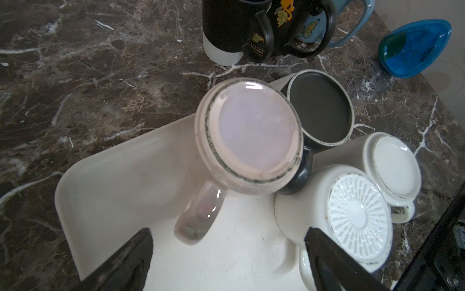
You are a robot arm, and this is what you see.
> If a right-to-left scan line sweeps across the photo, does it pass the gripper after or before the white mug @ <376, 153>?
after
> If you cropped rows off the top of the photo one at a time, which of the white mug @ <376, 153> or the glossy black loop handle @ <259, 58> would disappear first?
the glossy black loop handle
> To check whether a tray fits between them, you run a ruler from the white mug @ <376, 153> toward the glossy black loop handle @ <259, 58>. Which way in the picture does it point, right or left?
left
